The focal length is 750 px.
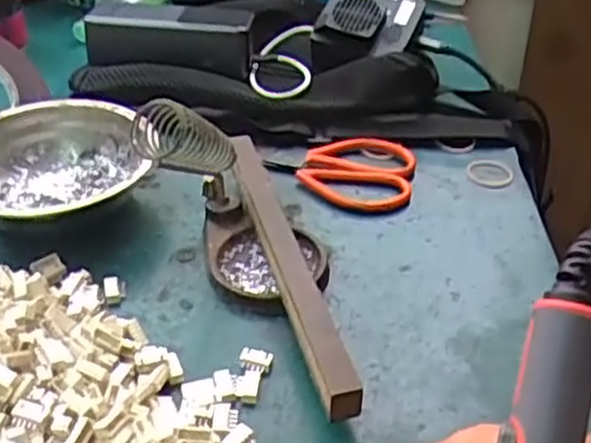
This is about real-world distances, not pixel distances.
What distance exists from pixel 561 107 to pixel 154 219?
0.467 meters

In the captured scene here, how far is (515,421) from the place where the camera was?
18.7cm

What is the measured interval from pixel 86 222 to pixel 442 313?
21.3cm

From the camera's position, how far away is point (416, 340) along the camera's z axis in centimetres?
38.7

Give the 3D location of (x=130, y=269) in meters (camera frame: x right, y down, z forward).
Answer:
(-0.096, 0.028, 0.433)

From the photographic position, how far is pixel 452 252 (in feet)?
1.450

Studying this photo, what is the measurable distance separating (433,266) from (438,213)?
0.148 feet

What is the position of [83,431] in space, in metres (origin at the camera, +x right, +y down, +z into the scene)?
(-0.091, 0.090, 0.320)

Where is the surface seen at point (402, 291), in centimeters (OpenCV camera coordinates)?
(6.0, 3.9, 41.7)

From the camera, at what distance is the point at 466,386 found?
362 mm

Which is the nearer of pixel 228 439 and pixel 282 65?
pixel 228 439

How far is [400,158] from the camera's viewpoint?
50.4 centimetres

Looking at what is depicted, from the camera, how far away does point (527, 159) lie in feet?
1.724

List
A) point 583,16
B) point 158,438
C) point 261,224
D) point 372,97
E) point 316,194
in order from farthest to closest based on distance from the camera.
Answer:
point 583,16
point 372,97
point 316,194
point 261,224
point 158,438

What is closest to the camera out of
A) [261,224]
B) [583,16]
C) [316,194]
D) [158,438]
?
[158,438]

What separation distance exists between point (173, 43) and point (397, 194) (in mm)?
208

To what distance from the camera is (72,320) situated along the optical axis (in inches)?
14.66

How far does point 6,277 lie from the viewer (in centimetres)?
39.9

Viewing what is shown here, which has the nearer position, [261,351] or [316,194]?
[261,351]

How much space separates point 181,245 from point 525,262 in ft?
0.663

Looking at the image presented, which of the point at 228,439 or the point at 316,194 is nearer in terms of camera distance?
the point at 228,439

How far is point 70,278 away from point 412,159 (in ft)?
0.760

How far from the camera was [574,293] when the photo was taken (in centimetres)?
19.1
